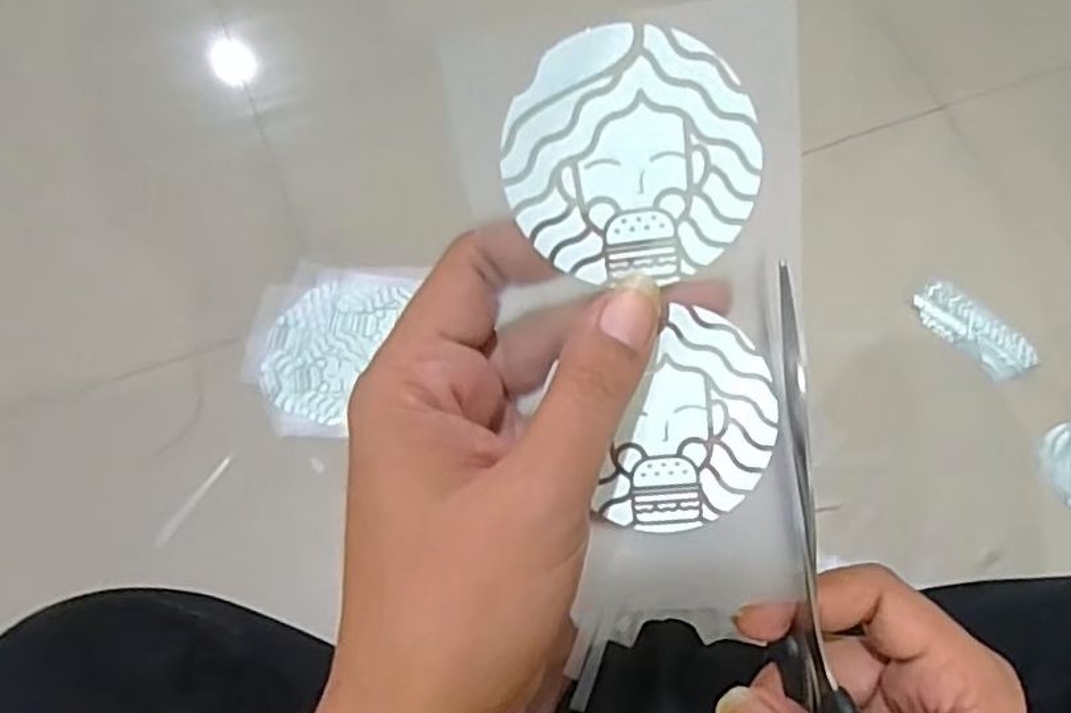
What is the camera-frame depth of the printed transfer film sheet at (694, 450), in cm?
22.2
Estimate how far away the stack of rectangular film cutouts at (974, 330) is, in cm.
66.6
